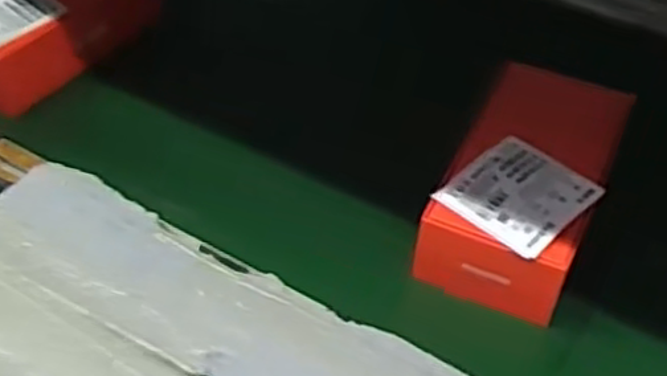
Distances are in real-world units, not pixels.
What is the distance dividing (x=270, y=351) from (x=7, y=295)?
0.171 meters

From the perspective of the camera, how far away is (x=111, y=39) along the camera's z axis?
2.417 feet

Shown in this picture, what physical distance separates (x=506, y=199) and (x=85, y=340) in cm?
27.1

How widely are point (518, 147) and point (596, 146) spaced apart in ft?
0.185

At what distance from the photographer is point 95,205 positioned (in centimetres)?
59.7

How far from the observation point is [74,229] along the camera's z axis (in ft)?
1.926

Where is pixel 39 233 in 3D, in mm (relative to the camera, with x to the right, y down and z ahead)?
(-197, 31, 587)

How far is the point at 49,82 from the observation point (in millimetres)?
688

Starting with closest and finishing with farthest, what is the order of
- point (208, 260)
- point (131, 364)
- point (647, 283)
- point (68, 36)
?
point (131, 364) < point (208, 260) < point (68, 36) < point (647, 283)

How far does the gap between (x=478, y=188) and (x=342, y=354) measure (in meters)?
0.134

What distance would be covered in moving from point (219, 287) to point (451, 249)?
0.147 metres

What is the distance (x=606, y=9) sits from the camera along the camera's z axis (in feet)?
2.764

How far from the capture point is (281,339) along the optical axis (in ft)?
1.749

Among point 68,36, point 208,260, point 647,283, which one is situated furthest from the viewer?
point 647,283

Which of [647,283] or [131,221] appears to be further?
[647,283]

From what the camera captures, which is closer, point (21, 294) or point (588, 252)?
point (21, 294)

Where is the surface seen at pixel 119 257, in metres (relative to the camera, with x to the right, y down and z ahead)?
(-0.139, 0.045, 0.571)

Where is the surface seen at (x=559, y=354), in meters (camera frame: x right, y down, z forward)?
(0.141, 0.104, 0.554)

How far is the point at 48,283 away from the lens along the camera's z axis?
56.1cm

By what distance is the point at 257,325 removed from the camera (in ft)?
1.777

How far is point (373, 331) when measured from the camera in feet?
1.757

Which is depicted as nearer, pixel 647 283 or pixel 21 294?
pixel 21 294

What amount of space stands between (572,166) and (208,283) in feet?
0.811
